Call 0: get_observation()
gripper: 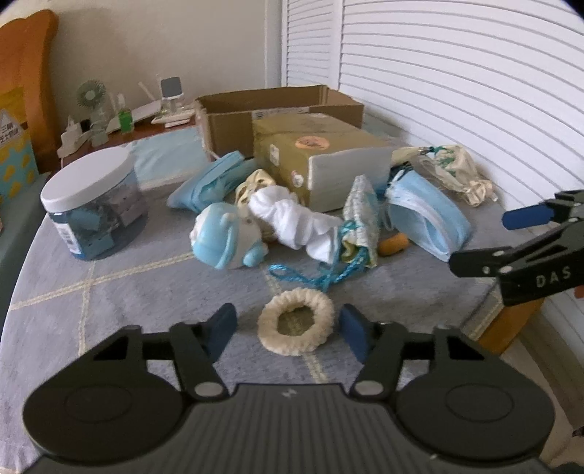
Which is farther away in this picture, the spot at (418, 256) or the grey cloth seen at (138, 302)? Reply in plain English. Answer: That's the spot at (418, 256).
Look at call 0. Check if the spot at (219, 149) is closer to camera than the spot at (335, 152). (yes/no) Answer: no
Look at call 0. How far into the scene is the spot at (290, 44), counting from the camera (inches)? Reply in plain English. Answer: Maybe 31.1 inches.
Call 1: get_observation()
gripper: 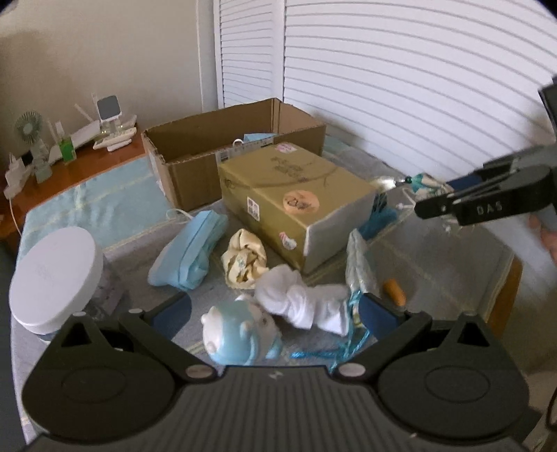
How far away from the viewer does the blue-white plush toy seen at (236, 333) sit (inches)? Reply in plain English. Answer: It's roughly 5.7 inches from the lens.
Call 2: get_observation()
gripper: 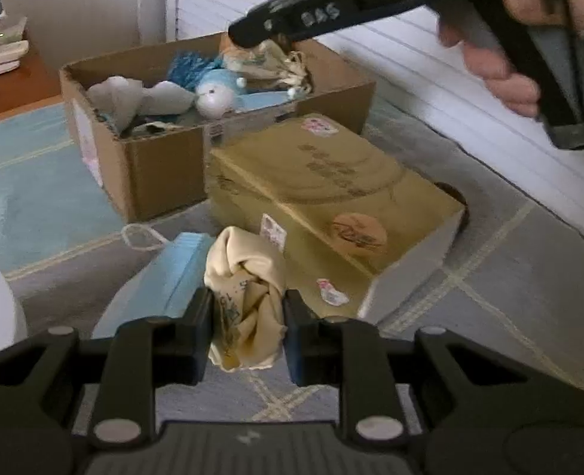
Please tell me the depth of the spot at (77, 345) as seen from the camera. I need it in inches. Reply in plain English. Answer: I'd say 3.5 inches.
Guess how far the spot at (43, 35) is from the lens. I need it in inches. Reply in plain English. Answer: Roughly 30.7 inches from the viewpoint.
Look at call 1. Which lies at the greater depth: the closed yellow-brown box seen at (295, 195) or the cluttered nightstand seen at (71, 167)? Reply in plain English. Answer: That's the cluttered nightstand.
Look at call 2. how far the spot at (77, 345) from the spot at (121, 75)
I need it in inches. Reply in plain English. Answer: It's about 12.5 inches.
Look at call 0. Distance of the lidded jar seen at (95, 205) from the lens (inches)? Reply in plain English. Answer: It's 7.1 inches away.
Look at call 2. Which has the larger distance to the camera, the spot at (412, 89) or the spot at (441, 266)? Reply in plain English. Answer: The spot at (412, 89) sits farther back.
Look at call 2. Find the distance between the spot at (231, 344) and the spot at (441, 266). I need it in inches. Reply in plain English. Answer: Roughly 8.0 inches.
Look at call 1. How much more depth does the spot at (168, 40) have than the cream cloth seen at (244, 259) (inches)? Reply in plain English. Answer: Estimated 18.5 inches.
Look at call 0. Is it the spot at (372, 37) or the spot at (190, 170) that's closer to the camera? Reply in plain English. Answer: That would be the spot at (190, 170).
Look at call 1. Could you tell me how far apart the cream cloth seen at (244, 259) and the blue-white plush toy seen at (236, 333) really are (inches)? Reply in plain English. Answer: Roughly 3.0 inches.
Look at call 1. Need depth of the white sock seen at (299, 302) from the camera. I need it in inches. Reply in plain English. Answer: Around 6.5 inches.
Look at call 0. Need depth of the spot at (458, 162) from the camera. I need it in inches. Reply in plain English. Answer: 9.8 inches, roughly.
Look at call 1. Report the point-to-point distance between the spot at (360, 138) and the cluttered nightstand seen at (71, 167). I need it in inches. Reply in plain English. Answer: Close to 28.8 inches.
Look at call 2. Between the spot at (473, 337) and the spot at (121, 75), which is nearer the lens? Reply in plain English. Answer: Looks like the spot at (473, 337).
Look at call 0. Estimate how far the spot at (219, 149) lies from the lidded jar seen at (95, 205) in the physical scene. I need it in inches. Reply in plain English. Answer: The distance is about 7.0 inches.
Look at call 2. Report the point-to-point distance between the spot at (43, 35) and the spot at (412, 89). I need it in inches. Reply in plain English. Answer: I'd say 31.0 inches.
